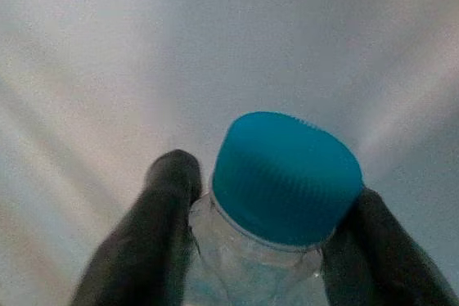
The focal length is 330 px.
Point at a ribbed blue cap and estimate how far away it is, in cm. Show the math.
Location: (287, 180)
Edges: (220, 149), (345, 211)
Size in pixels = sqrt((345 - 220)^2 + (211 - 149)^2) = 140 px
Real size ≈ 3.0 cm
Depth = focal length * real size / size in pixels = 330 * 3.0 / 140 = 7.1 cm
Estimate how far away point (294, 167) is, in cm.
6.8
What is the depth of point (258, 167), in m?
0.068
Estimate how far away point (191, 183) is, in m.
0.079
